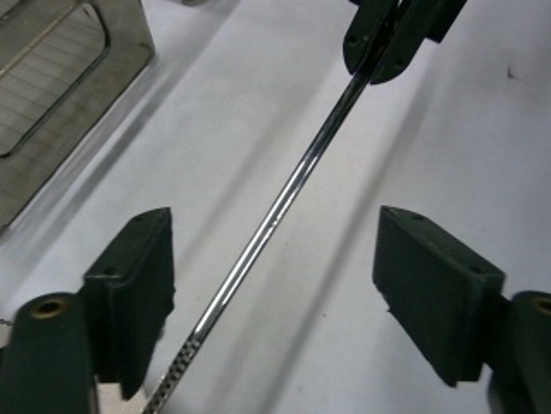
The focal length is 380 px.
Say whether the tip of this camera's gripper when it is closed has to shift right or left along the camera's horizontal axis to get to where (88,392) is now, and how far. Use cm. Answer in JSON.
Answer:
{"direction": "left", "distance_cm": 2.5}

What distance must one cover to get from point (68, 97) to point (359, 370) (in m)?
0.182

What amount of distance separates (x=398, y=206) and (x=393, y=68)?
3.15 inches

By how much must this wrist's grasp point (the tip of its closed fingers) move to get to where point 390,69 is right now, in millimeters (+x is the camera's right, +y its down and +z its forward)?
(37, -52, 11)

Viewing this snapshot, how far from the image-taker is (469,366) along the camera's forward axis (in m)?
0.074

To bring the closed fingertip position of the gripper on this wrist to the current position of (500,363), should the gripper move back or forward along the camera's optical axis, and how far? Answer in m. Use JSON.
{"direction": "back", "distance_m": 0.046}

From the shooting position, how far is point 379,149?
20.1 centimetres

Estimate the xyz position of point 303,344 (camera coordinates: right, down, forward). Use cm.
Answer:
(1.2, 5.7, 15.8)

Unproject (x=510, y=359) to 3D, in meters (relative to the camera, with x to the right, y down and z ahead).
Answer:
(0.039, 0.025, 0.065)

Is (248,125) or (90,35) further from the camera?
(90,35)

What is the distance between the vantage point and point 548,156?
0.202m

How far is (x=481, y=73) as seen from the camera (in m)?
0.226

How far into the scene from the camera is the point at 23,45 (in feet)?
0.466

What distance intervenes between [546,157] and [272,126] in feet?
0.463

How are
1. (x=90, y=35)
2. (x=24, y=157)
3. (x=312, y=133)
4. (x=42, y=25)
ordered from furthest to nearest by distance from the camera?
1. (x=90, y=35)
2. (x=312, y=133)
3. (x=24, y=157)
4. (x=42, y=25)

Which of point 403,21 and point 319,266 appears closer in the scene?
point 403,21

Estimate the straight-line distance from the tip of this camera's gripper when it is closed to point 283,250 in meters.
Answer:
0.063

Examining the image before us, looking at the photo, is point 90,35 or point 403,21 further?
point 90,35

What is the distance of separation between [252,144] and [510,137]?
0.448 feet

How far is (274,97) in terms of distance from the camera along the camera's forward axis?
0.215 m

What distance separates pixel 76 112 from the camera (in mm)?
184

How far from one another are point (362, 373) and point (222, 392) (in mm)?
57

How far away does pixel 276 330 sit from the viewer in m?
0.160

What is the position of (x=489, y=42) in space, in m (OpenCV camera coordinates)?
(0.130, -0.101, 0.238)

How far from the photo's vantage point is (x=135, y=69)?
213 mm

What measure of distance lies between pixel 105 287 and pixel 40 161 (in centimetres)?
14.5

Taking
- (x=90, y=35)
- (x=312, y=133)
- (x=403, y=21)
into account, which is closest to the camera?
(x=403, y=21)
